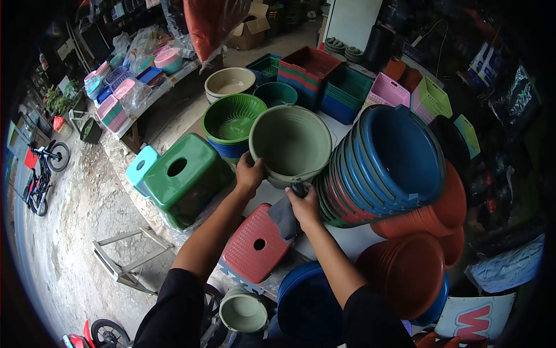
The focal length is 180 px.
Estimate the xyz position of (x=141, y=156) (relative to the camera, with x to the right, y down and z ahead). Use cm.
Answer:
(-77.0, -11.1, 77.3)

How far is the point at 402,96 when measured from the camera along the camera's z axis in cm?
95.4

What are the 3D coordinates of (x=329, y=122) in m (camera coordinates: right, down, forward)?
(0.361, -0.387, 1.214)

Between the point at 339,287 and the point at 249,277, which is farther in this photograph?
the point at 249,277

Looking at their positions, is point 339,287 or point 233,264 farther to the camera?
point 233,264

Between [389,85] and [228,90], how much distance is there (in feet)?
3.696

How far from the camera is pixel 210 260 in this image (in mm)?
309

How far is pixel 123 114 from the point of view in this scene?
113.0cm

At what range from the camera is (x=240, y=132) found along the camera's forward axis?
0.891 m

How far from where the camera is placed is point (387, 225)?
0.655 metres

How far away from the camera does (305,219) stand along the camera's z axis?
15.55 inches

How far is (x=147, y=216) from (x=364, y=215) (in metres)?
1.665

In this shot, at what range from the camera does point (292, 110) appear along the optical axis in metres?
0.551

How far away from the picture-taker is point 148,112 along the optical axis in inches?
62.39

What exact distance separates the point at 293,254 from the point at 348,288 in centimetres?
55.7

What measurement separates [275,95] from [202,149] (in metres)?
0.773

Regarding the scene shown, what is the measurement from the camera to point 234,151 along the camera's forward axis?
31.64 inches

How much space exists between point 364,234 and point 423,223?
0.463 metres

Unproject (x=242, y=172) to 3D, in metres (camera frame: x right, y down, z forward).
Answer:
(-0.094, -0.009, 0.445)

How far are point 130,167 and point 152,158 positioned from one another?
0.528ft
